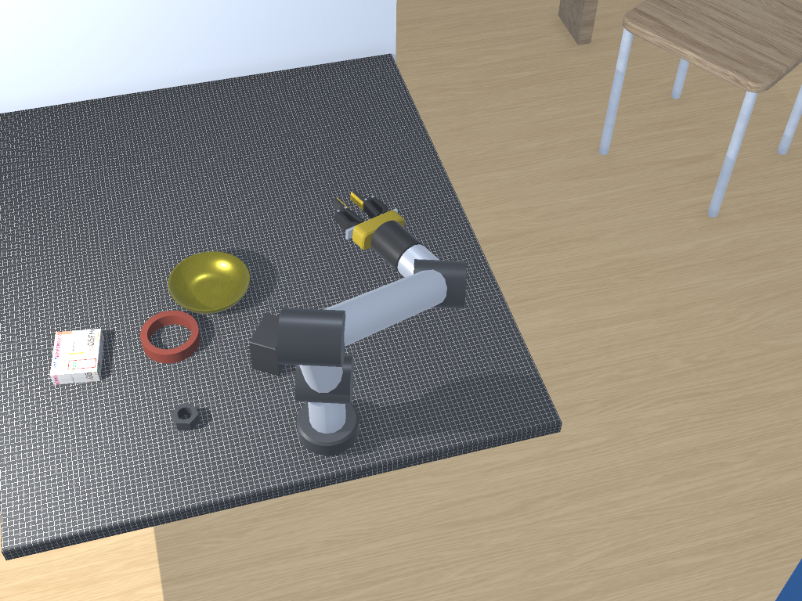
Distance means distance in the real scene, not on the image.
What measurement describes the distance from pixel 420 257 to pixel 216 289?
440 mm

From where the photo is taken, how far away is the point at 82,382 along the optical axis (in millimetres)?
1767

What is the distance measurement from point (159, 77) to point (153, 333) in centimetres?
70.5

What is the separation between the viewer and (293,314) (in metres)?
1.37

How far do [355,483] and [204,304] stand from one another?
0.68 meters

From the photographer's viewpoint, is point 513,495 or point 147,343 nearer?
point 147,343

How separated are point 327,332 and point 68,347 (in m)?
0.64

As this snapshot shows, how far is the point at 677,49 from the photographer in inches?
106.76

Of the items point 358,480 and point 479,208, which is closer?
point 358,480

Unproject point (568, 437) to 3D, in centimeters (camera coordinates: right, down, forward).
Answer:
(39.2, 31.9, 245.4)

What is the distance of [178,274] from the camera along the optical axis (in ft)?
6.25

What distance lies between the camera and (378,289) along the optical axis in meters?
1.52

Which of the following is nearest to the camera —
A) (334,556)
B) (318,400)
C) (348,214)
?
(318,400)

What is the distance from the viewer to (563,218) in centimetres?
294.1

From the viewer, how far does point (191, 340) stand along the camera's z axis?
1.80 m

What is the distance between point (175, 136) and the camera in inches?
86.49

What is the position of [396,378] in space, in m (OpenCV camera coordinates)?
(-0.007, 0.132, 1.784)
